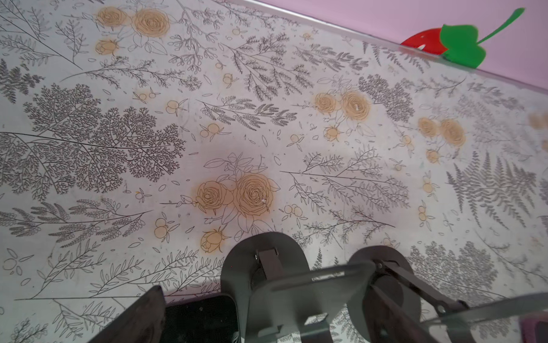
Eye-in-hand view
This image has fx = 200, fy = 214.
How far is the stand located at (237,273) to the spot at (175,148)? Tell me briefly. Somewhere around 12.7 centimetres.
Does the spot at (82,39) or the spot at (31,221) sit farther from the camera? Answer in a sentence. My answer is the spot at (82,39).
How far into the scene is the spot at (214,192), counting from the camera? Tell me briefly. 19.5 centimetres, roughly.
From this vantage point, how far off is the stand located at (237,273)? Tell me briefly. Depth: 17.7 centimetres.
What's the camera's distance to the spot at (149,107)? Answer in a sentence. I'd estimate 20.6 centimetres.
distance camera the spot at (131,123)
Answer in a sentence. It's 19.7 centimetres away.
